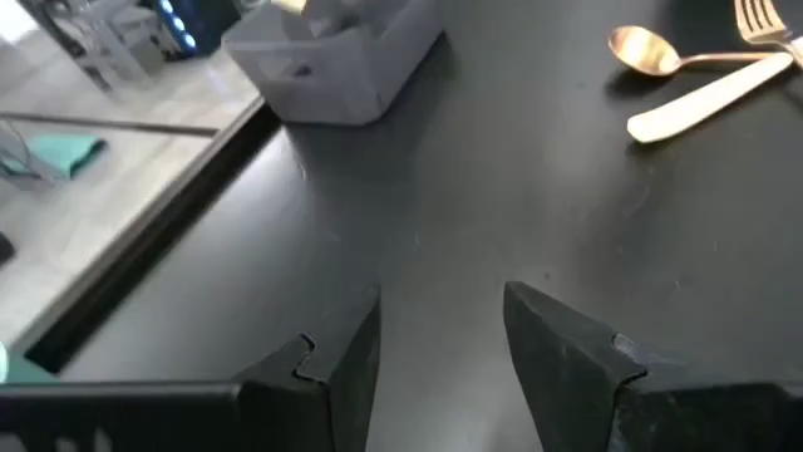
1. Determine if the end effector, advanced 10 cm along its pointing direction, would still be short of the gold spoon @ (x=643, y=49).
yes
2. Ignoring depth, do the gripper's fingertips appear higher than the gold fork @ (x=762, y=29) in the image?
no
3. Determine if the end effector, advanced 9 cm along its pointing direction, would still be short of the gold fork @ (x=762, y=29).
yes
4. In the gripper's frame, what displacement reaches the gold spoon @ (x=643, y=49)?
158 mm to the right; 78 mm up; 217 mm forward
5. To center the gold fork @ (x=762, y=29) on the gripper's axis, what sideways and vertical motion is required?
232 mm to the right; 90 mm up
